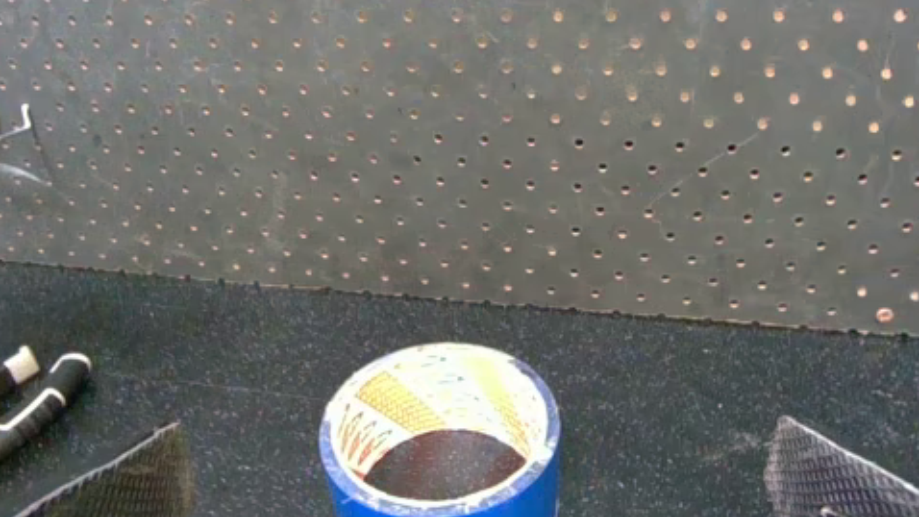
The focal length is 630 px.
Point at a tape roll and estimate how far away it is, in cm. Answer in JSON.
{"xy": [441, 416], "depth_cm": 29.8}
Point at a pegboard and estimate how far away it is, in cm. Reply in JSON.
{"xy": [720, 104], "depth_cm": 31.5}
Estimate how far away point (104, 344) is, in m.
0.371
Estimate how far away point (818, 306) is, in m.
0.349
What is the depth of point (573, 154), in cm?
34.1
